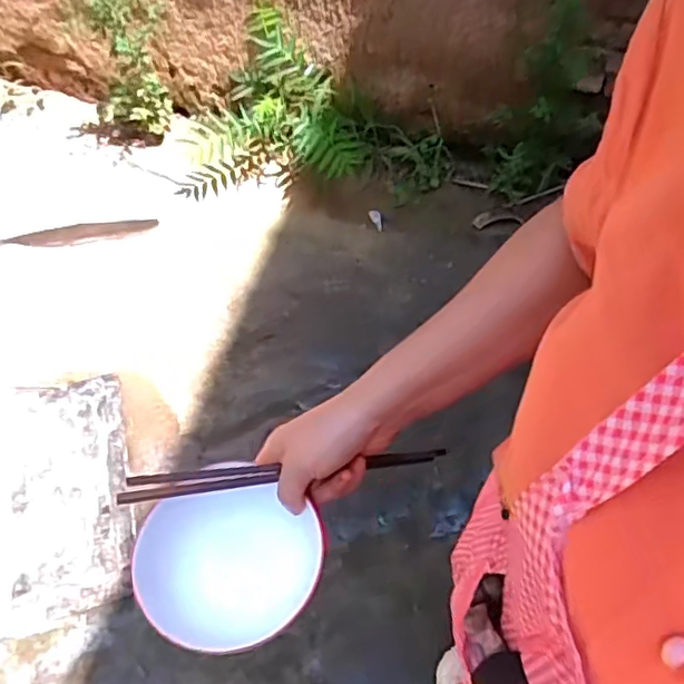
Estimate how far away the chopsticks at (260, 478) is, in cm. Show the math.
Endpoints: (127, 486), (447, 453)
Real size ≈ 24.7 cm
Size in the image = √((447 - 127)² + (486 - 453)²) = 322 px
Focal length ≈ 680 px
Depth = focal length × real size / size in the image = 680 × 24.7 / 322 = 52.2 cm
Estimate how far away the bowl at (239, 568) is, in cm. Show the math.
Endpoints: (131, 565), (322, 565)
Real size ≈ 14.3 cm
Size in the image = 322 - 131 = 191 px
Depth = focal length × real size / size in the image = 680 × 14.3 / 191 = 50.9 cm
